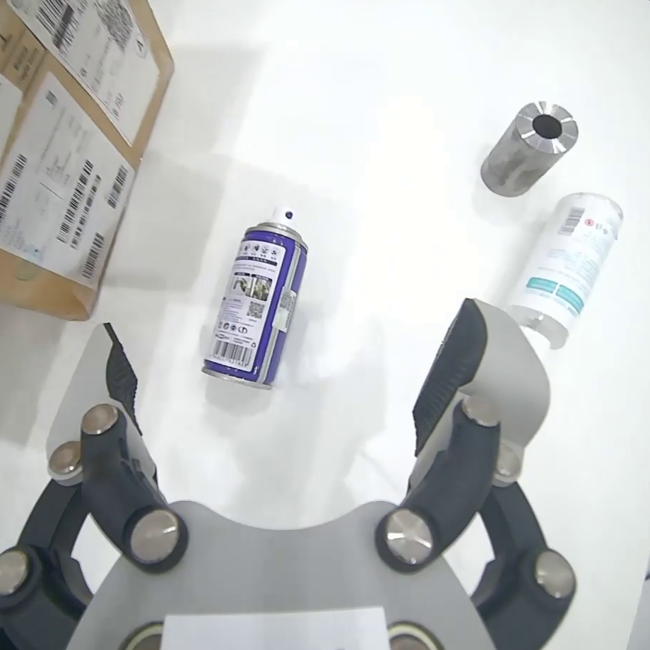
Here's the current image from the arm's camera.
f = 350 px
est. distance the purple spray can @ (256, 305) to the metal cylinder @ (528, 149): 7in.
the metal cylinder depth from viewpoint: 8in.
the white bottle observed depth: 8in.
